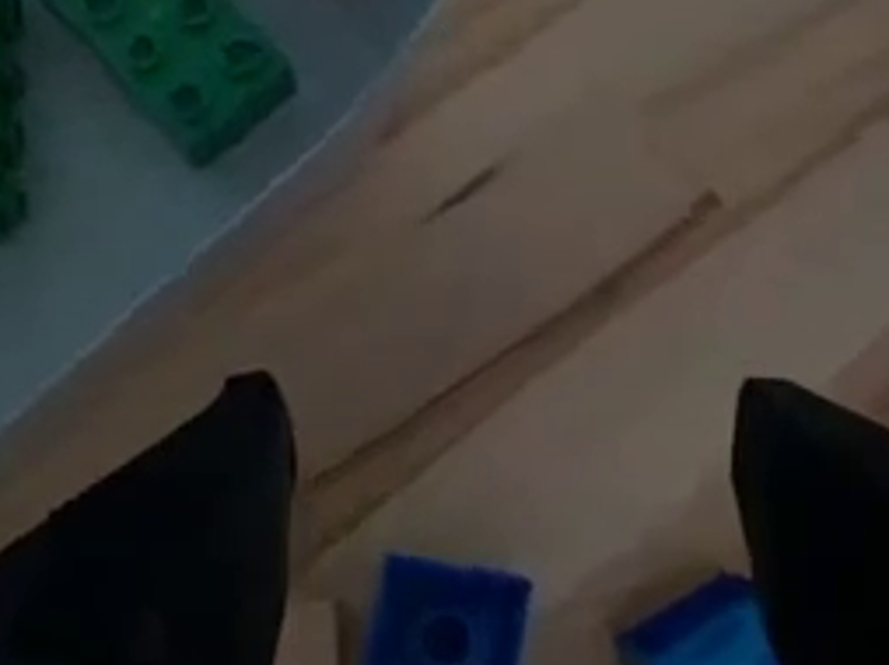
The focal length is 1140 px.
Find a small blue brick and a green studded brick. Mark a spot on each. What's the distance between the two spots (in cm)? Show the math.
Small blue brick: at (442, 649), depth ≈ 24.3 cm
Green studded brick: at (194, 61), depth ≈ 26.3 cm
Gap in the image plane ≈ 14.1 cm
Depth gap = 26.3 − 24.3 = 2.0 cm
Distance = √(gap in the image plane² + depth gap²) = √(14.1² + 2.0²) = 14.2 cm
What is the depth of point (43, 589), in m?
0.065
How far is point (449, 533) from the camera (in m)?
0.267
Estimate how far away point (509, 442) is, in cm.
27.2
